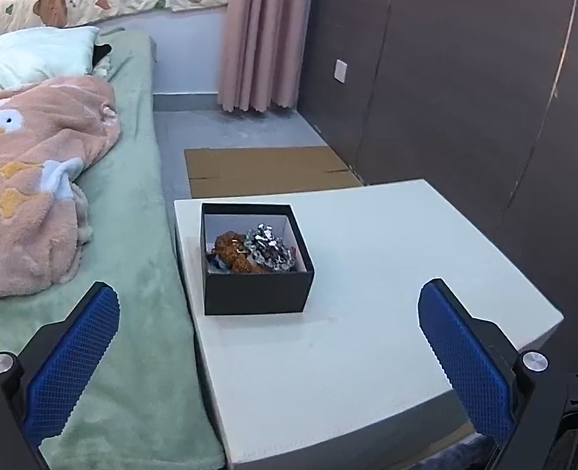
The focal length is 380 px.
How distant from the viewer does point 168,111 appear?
187.7cm

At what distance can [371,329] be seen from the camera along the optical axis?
1.288 ft

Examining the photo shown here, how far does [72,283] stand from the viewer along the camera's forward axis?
0.371 metres

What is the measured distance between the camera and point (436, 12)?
96.8 cm

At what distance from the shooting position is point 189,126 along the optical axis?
1762 millimetres

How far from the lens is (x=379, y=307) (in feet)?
1.375

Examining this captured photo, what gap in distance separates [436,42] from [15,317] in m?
1.230

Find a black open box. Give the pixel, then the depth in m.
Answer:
(256,282), 0.357 m

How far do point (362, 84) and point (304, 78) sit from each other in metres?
0.595

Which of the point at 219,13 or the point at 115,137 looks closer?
the point at 115,137

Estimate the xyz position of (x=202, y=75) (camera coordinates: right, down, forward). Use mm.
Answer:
(-456, -835, 1823)

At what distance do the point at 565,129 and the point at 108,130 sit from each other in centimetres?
98.1

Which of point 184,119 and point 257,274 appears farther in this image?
point 184,119

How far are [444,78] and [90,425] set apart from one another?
1176mm

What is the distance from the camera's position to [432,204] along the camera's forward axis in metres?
0.611

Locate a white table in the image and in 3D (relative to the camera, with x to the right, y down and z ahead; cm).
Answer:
[363,338], at (7.8, 11.0, 38.1)

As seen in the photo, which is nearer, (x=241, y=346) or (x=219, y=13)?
(x=241, y=346)

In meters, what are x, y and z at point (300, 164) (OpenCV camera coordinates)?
(0.052, -0.304, 1.606)

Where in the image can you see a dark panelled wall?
(540,62)

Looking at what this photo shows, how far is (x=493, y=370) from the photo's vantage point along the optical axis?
7.3 centimetres
